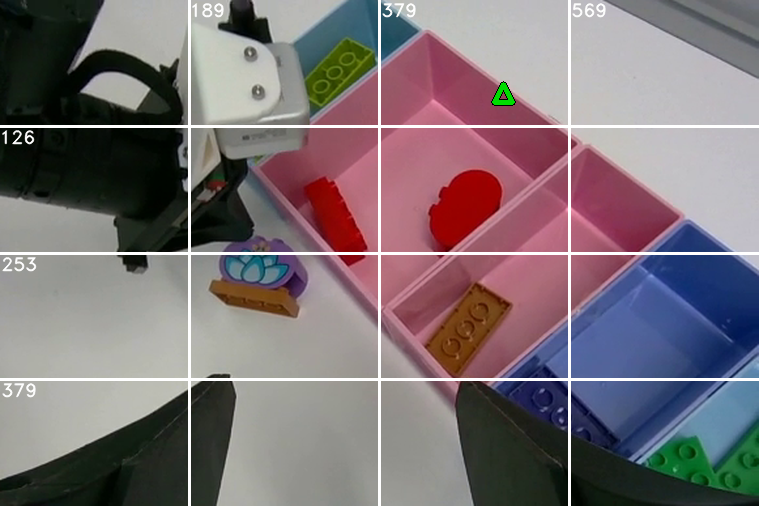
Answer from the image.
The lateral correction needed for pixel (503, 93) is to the right.
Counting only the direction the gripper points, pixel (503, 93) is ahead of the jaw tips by 261 millimetres.
